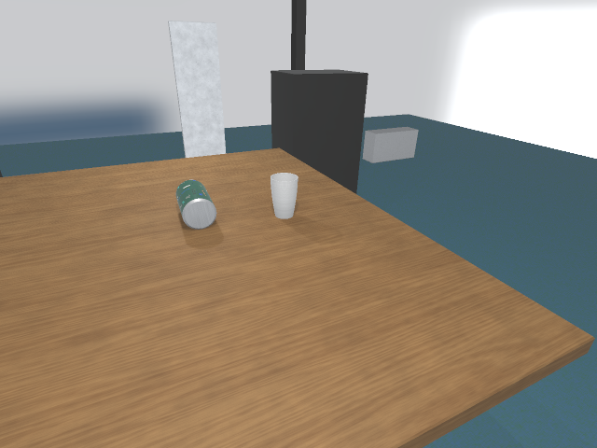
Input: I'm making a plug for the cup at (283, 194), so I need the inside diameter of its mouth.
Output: 2 inches
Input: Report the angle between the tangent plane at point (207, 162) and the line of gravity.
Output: 90 deg
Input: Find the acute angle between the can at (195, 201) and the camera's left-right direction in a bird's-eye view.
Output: 67 deg
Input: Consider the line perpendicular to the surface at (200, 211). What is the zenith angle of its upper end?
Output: 90 deg
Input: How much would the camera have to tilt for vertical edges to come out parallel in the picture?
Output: 27 deg
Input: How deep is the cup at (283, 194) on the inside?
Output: 3 inches
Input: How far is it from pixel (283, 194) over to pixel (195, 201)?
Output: 7 inches
